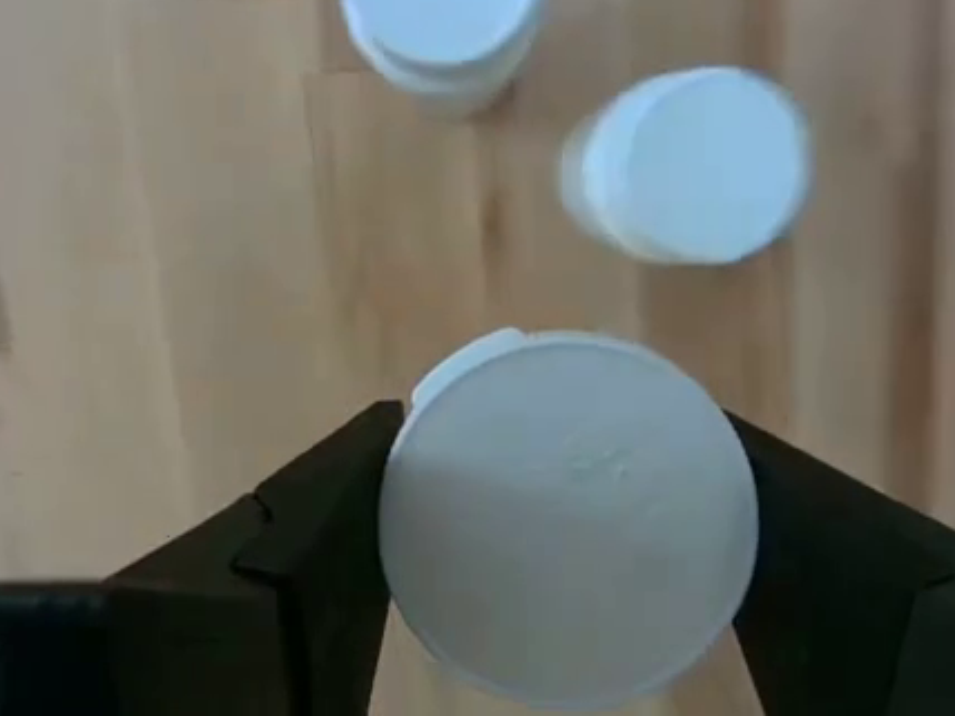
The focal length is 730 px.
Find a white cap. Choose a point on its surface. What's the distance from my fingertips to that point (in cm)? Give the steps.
Where the fingertips would meet: pixel (563, 447), depth ≈ 11.0 cm
White cap: pixel (572, 516), depth ≈ 8.4 cm
Forward = object depth − fingertip depth = 8.4 − 11.0 = -2.6 cm
Right of the fingertips ≈ -0.1 cm
Down from the fingertips ≈ 0.3 cm
Total distance = √(forward² + right² + down²) = √((-2.6)² + (-0.1)² + 0.3²) = 2.6 cm
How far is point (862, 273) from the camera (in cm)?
20.7
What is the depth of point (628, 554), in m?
0.08
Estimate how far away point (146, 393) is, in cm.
20.6
